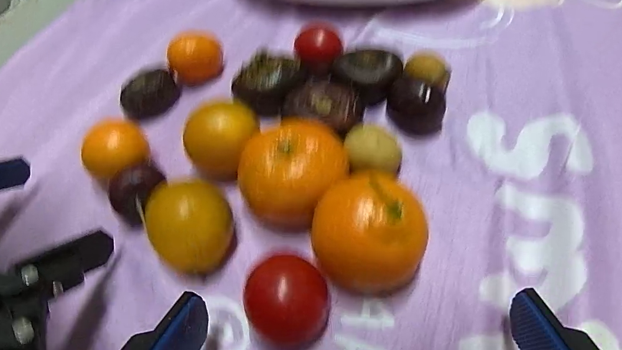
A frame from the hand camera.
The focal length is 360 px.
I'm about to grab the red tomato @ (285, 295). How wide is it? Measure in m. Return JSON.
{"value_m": 0.030}
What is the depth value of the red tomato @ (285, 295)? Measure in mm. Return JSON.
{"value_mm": 107}
